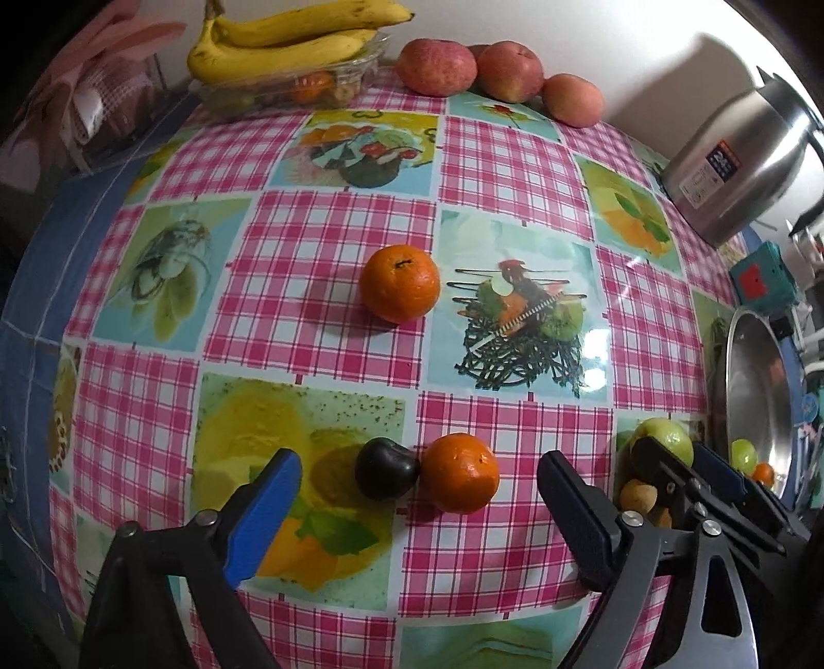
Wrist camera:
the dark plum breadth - 28 mm
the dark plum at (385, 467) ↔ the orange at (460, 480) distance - 32 mm
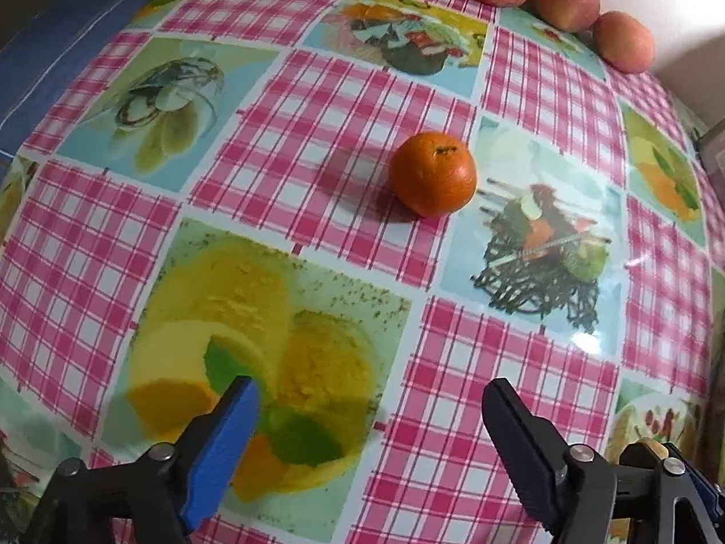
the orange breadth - 39 mm
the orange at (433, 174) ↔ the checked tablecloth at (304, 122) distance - 81 mm
